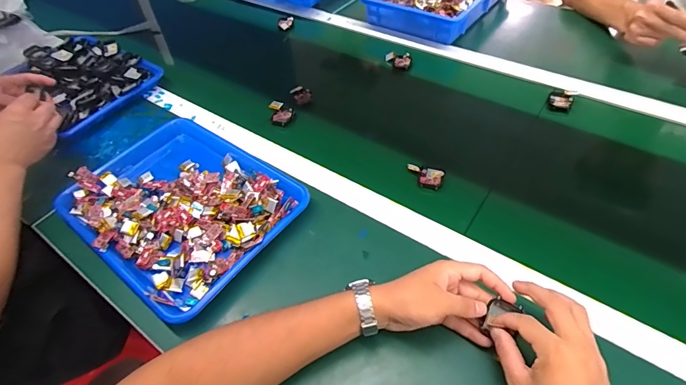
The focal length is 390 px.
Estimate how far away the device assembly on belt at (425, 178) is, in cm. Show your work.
Edge pixels: (406, 166), (445, 174)
Physical size ≈ 6.1 cm
Size in pixels = √((445 − 406)² + (174 − 166)²) = 40 px
Depth = focal length × physical size ÷ size in pixels = 390 × 6.1 ÷ 40 = 59.5 cm
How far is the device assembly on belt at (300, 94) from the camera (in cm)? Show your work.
Edge pixels: (297, 86), (307, 104)
Physical size ≈ 3.9 cm
Size in pixels = √((307 − 297)² + (104 − 86)²) = 21 px
Depth = focal length × physical size ÷ size in pixels = 390 × 3.9 ÷ 21 = 72.4 cm
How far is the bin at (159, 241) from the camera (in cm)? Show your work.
Edge pixels: (161, 319), (301, 183)
Physical size ≈ 29.2 cm
Size in pixels = √((301 − 161)² + (319 − 183)²) = 195 px
Depth = focal length × physical size ÷ size in pixels = 390 × 29.2 ÷ 195 = 58.4 cm
